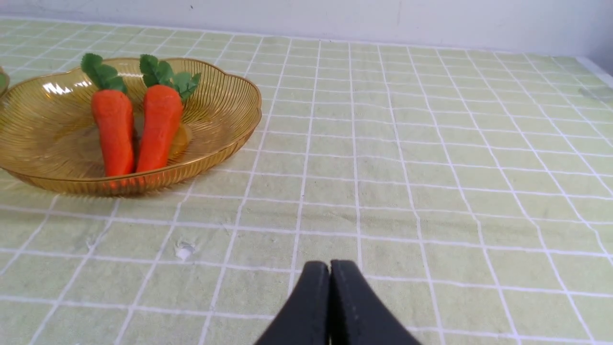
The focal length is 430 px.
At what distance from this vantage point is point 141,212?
0.35 meters

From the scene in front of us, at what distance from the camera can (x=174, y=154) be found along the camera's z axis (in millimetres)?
421

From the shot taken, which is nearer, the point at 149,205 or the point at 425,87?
the point at 149,205

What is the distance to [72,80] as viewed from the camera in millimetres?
470

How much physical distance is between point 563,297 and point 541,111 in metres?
0.32

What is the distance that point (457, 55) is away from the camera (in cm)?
70.2

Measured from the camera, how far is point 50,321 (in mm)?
265

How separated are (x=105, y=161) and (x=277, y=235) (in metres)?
0.17

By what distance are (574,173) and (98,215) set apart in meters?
0.44

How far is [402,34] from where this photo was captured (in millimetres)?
732

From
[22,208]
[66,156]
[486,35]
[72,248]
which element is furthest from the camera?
[486,35]

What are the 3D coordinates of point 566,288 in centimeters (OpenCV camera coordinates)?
(17.8, 7.7, 31.0)

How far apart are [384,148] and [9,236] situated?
0.34 m

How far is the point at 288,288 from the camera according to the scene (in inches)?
11.64

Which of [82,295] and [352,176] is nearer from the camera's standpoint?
[82,295]

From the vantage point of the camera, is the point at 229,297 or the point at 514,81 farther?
the point at 514,81

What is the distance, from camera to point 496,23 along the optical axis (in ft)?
2.33

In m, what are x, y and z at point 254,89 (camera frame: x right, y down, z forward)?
(-0.067, -0.099, 0.470)

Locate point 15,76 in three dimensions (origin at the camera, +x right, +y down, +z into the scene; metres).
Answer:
(-0.380, -0.131, 0.550)

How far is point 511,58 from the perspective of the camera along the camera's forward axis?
0.70 m

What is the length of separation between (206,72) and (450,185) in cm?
30.5

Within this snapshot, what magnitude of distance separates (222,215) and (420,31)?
0.53m

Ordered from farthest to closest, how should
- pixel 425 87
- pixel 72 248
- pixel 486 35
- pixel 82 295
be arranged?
pixel 486 35 > pixel 425 87 > pixel 72 248 > pixel 82 295
